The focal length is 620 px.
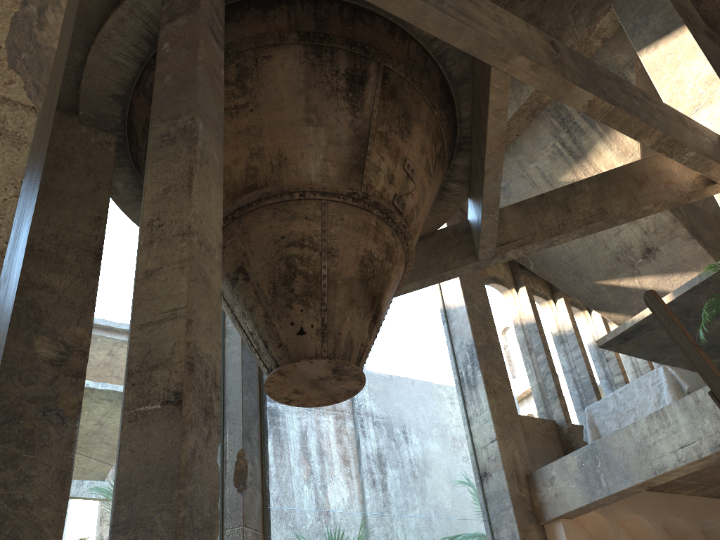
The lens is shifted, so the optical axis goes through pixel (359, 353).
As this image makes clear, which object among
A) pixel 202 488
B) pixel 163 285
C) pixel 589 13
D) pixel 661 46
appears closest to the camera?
pixel 202 488

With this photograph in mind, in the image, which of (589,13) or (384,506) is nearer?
(589,13)

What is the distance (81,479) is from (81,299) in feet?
142

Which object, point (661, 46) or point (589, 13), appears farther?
point (589, 13)

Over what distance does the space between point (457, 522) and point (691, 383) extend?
44.4m

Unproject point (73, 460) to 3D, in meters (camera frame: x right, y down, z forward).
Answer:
(-1.98, 0.74, 4.27)

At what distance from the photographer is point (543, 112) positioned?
9.92 meters

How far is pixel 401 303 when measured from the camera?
93.8 feet

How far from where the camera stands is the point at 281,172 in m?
4.85

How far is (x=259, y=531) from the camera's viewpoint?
273 inches

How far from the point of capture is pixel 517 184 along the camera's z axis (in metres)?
10.7

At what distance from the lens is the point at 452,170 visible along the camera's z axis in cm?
677

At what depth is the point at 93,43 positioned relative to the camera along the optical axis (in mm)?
5149

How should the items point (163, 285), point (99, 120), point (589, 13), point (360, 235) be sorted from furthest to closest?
point (589, 13), point (99, 120), point (360, 235), point (163, 285)

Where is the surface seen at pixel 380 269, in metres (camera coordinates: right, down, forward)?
(0.17, -0.70, 5.13)

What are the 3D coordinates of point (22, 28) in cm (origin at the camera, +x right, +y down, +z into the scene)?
(-68, -65, 124)

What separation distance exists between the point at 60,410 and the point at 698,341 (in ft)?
32.7

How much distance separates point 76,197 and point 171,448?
3.75m

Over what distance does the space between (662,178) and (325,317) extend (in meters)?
4.36

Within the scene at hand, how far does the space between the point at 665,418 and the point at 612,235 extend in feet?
12.9

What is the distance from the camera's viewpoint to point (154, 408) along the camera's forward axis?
2.60 meters

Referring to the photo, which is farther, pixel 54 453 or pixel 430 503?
pixel 430 503

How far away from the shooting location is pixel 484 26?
483 cm
